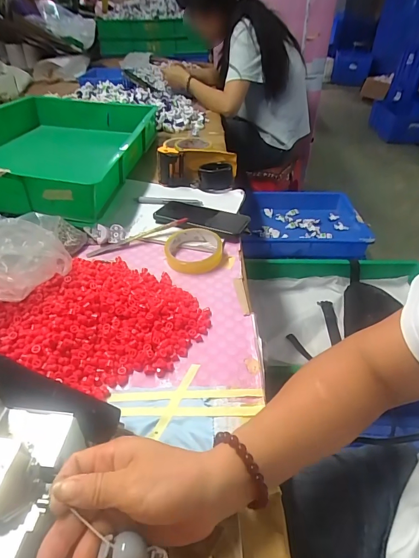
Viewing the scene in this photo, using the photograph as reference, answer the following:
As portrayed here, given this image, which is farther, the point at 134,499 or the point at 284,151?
the point at 284,151

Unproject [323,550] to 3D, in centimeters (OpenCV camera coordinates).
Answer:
(10.2, 24.3, 31.8)

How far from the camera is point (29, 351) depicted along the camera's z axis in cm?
38.9

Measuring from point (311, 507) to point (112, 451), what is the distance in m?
0.21

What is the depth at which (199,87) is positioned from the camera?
61.92 inches

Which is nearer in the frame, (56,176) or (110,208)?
(110,208)

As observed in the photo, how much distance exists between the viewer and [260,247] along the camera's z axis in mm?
1188

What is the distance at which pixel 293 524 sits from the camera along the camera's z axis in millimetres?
321

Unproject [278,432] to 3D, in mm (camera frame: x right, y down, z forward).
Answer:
(53, 119, 274)

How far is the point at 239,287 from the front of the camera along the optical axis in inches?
20.23

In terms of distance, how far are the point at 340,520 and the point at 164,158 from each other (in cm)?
71.2

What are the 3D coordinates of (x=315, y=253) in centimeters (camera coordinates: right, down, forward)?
(36.4, -8.6, 121.7)

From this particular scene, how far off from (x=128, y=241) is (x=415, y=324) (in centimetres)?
45.9

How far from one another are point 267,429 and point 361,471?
0.16 meters

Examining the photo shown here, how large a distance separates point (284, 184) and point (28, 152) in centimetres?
103.2

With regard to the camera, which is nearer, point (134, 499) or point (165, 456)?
point (134, 499)

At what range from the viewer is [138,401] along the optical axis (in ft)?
1.21

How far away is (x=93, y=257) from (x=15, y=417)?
1.126ft

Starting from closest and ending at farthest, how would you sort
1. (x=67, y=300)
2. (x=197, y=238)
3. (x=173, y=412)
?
1. (x=173, y=412)
2. (x=67, y=300)
3. (x=197, y=238)

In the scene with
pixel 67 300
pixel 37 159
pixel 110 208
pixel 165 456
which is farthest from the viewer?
pixel 37 159

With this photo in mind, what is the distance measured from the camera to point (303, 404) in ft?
0.98

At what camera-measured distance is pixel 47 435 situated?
0.895 feet

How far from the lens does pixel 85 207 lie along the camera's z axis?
0.63 metres
